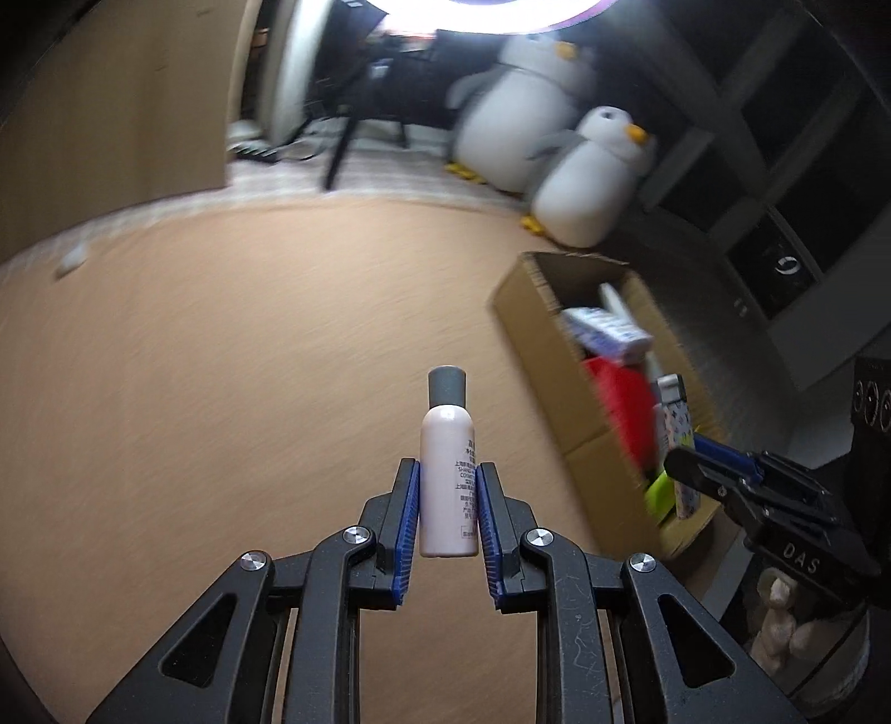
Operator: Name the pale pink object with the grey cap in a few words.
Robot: a small bottle
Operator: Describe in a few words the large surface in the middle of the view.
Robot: a plain tan surface
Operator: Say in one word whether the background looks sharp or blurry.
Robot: blurry
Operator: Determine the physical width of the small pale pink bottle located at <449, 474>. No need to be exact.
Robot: 19 mm
